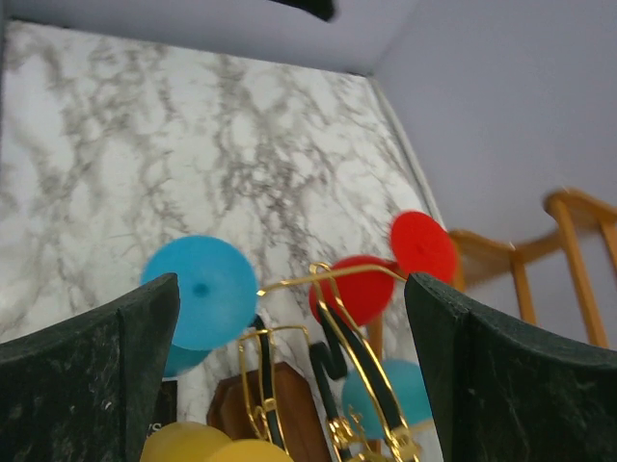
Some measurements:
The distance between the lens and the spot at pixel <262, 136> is 0.700m.
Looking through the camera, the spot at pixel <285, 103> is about 0.766m away.
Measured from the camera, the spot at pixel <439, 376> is 0.114m away.
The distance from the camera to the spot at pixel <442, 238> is 0.357m.
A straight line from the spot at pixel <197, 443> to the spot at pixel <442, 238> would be 0.267m long.
